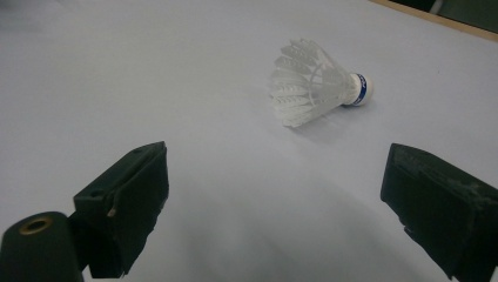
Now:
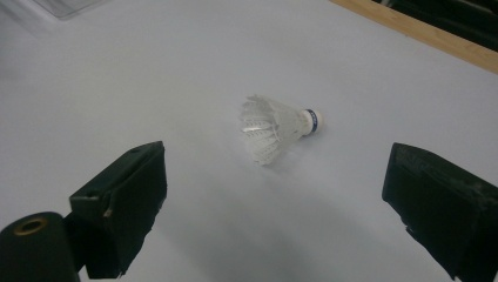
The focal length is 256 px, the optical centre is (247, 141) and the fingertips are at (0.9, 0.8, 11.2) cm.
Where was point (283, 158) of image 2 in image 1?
[322, 127]
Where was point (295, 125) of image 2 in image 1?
[338, 89]
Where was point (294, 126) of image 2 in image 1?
[336, 90]
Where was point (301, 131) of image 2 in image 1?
[344, 97]
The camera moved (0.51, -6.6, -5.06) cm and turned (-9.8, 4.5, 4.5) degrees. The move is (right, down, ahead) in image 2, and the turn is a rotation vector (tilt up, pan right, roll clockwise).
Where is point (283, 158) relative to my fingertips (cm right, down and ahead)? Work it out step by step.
Match in image 1: (322, 127)
Lens distortion: small
With the camera's turn undone = (322, 127) rotated by (9.8, -4.5, -4.5) degrees = (299, 78)
Disparity in y = 78 - 158 = -80 px
Pixels from centre = 78 - 141 = -63 px
Depth = (focal length * move down - pixels from centre * move ahead) / disparity = (256 * (-6.6) - (-63) * (-5.06)) / (-80) = (-1689.6 - 318.78) / (-80) = -2008.38 / (-80) = 25.1 cm
Right of the camera = (x - centre x) * depth / focal length = (283 - 247) * 25.1 / 256 = 3.5 cm
Down from the camera = (y - centre y) * depth / focal length = (158 - 141) * 25.1 / 256 = 1.7 cm
From the fingertips = (right, down, depth) - fingertips = (3.5, 1.7, 25.1) - (0.9, 0.8, 11.2) = (2.6, 0.9, 13.9) cm
Would closing now pinch that exact spot? no
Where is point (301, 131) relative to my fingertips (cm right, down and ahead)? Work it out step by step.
Match in image 1: (344, 97)
Lens distortion: small
With the camera's turn undone = (344, 97) rotated by (9.8, -4.5, -4.5) degrees = (320, 45)
Disparity in y = 45 - 131 = -86 px
Pixels from centre = 45 - 141 = -96 px
Depth = (focal length * move down - pixels from centre * move ahead) / disparity = (256 * (-6.6) - (-96) * (-5.06)) / (-86) = (-1689.6 - 485.76) / (-86) = -2175.36 / (-86) = 25.3 cm
Right of the camera = (x - centre x) * depth / focal length = (301 - 247) * 25.3 / 256 = 5.3 cm
Down from the camera = (y - centre y) * depth / focal length = (131 - 141) * 25.3 / 256 = -1.0 cm
From the fingertips = (right, down, depth) - fingertips = (5.3, -1.0, 25.3) - (0.9, 0.8, 11.2) = (4.4, -1.8, 14.1) cm
Would closing now pinch that exact spot? no
